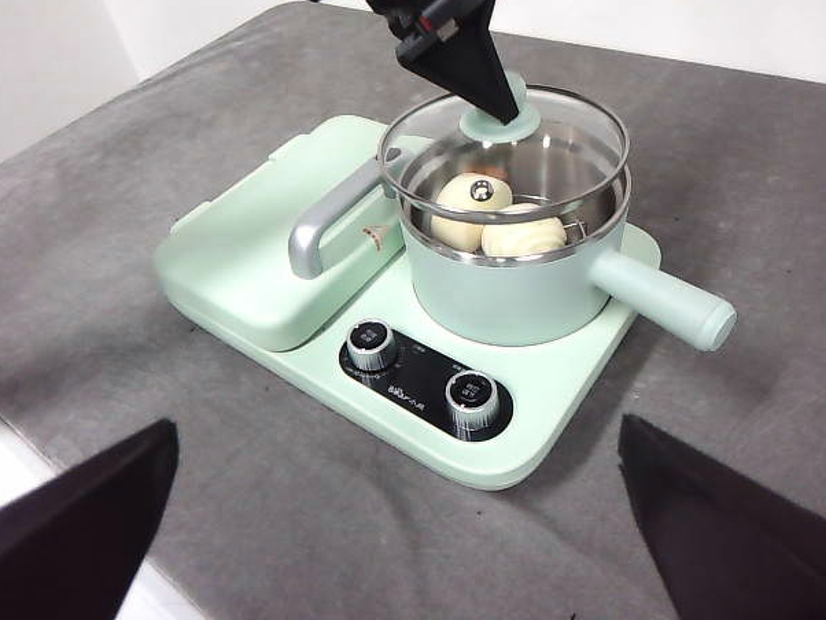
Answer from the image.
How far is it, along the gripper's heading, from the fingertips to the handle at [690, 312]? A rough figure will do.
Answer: Looks like 9 inches.
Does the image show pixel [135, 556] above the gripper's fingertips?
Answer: No.
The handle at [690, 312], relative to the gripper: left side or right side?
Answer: Right!
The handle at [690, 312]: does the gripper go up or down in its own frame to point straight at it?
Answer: Move the gripper down.
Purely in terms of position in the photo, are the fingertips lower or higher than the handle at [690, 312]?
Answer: In the photo, the fingertips appear lower than the handle at [690, 312].
